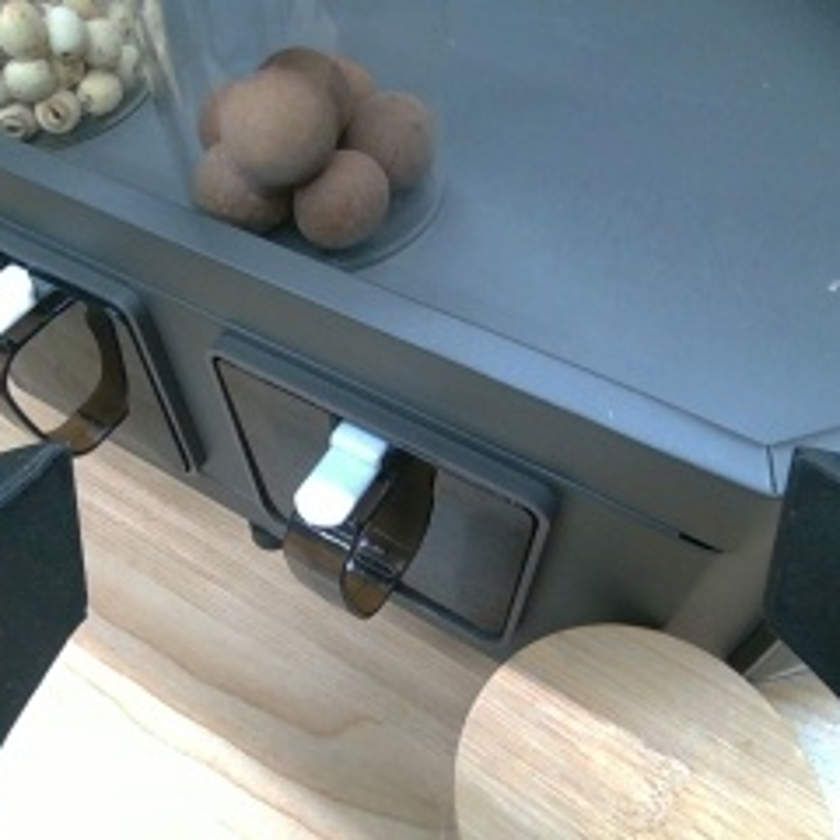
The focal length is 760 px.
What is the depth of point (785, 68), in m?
0.211
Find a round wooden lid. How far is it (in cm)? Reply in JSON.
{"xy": [645, 736], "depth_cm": 14.5}
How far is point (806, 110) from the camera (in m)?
0.200
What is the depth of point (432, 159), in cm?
17.5
